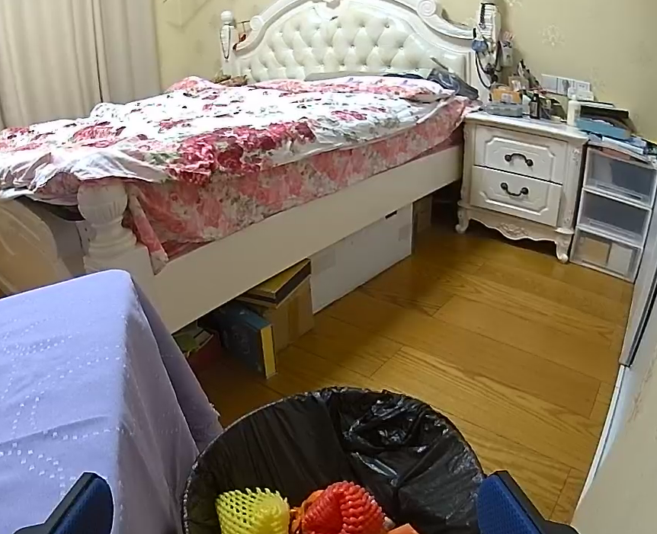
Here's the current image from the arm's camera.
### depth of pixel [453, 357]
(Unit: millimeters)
1294 mm

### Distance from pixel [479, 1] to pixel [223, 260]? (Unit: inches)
76.5 in

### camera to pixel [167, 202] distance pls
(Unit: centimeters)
88.4 cm

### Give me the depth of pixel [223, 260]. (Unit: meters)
1.075 m

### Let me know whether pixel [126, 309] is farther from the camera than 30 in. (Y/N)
N

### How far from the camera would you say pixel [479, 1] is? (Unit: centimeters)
203.4 cm

